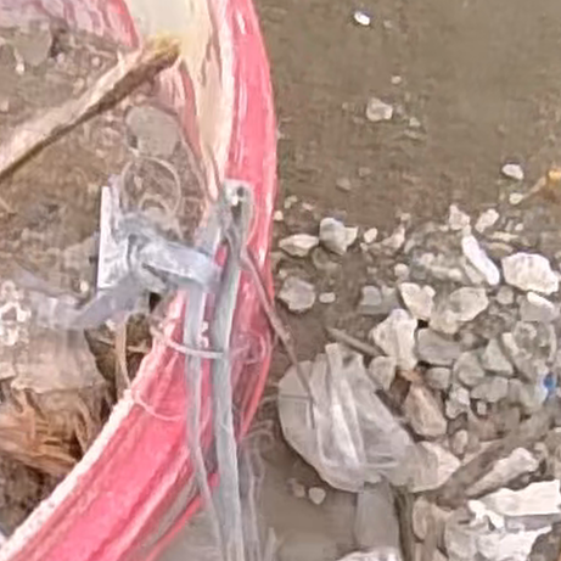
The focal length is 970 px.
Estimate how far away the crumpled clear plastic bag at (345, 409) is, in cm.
55.1
